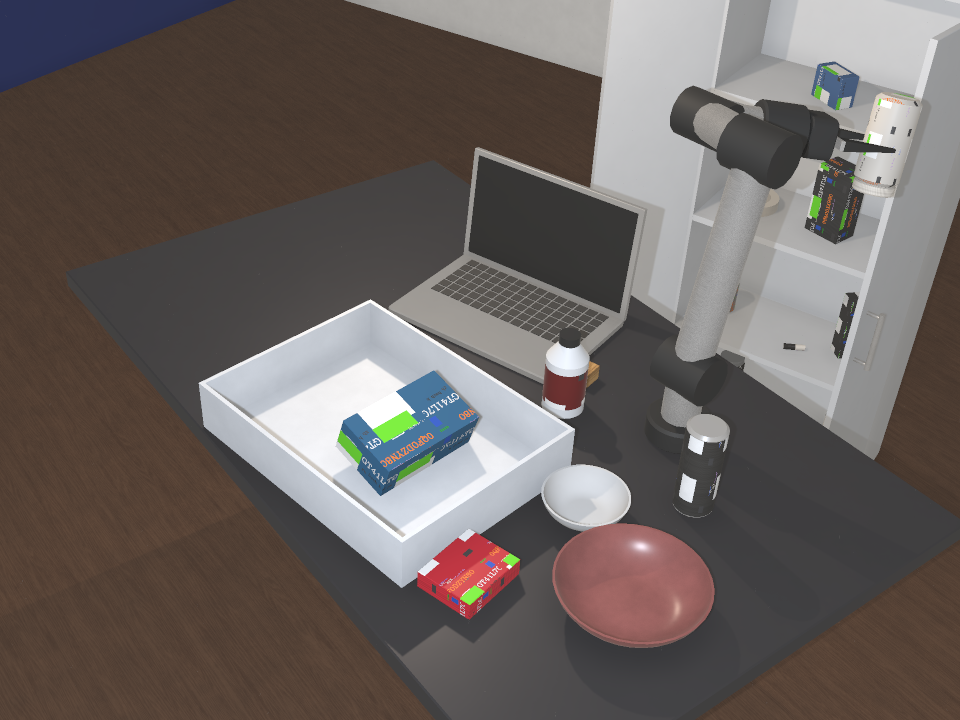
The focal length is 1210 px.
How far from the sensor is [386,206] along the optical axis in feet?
7.035

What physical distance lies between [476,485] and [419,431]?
103 millimetres

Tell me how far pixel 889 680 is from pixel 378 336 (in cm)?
139.8

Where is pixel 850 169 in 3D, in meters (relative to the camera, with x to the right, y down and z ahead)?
(0.798, -0.410, 2.598)

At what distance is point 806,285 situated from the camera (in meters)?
2.950

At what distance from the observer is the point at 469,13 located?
200.82 inches

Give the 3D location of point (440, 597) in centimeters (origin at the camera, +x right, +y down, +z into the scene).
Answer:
(-4.6, 27.6, 140.2)

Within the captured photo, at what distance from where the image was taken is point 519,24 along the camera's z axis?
16.358ft

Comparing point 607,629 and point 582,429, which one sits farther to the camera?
point 582,429

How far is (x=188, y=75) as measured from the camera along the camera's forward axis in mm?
4725

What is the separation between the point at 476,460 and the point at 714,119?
21.37 inches

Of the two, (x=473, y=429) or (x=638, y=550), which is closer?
(x=638, y=550)

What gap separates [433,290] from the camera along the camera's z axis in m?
1.912

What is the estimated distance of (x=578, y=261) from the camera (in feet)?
6.149

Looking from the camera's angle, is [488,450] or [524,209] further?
[524,209]

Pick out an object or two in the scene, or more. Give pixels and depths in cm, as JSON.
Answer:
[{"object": "box", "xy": [406, 432], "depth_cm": 154.4}, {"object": "can", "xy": [700, 465], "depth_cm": 148.2}]

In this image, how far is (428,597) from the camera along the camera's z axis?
141.1 centimetres

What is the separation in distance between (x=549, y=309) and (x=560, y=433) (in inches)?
14.13
